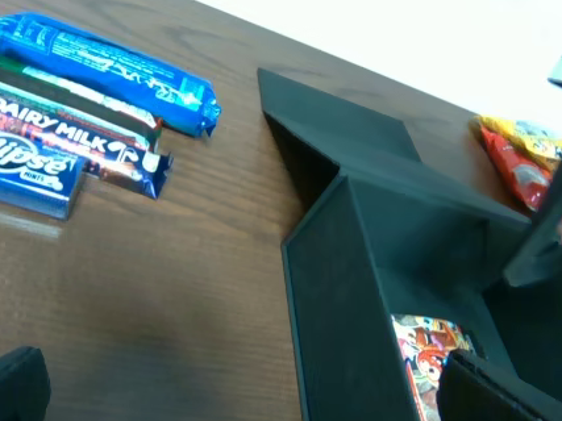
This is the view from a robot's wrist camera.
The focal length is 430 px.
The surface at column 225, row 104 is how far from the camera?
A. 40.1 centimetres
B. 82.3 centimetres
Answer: A.
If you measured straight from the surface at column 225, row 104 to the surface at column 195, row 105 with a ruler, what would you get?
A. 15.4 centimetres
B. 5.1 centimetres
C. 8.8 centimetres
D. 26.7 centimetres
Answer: C.
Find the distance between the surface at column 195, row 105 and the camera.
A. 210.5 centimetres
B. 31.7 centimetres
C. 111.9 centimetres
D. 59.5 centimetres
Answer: B.
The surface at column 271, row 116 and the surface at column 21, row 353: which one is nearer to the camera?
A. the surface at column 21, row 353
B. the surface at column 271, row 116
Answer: A.
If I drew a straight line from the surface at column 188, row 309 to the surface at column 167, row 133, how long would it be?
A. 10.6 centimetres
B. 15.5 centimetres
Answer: B.
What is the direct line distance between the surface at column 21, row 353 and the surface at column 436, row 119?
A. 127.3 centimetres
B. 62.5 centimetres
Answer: B.
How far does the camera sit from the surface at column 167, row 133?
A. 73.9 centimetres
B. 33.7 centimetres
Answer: B.
